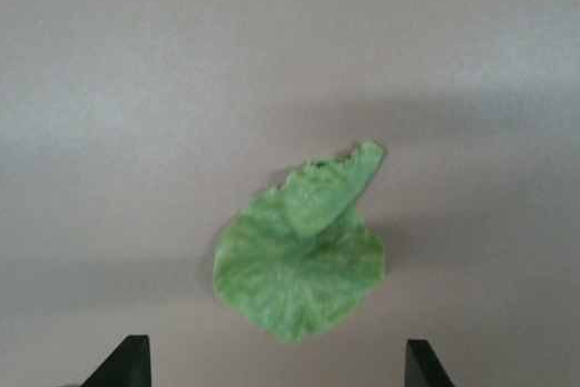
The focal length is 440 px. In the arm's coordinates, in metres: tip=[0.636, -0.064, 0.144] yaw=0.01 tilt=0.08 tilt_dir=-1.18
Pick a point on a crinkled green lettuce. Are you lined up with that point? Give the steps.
Crinkled green lettuce: pixel (298, 258)
Where the gripper would land: (284, 258)
Error right in the picture: about 0.009 m
Error up in the picture: about 0.000 m
Picture right, in the arm's axes = (cos(yaw), sin(yaw)) = (cos(0.01), sin(0.01)) = (1.000, 0.010)
Picture up, in the arm's axes = (-sin(yaw), cos(yaw)) = (-0.010, 1.000)
Move = error right * picture right + error up * picture up = 0.009 * (1.000, 0.010) + 0.000 * (-0.010, 1.000) = (0.009, 0.000) m
Target = tip + move = (0.636, -0.064) + (0.009, 0.000) = (0.645, -0.064) m
Length of the move = sqrt(0.009^2 + 0.000^2) = 0.009 m
Lined up (within 0.02 m)? 0.009 < 0.02, so yes
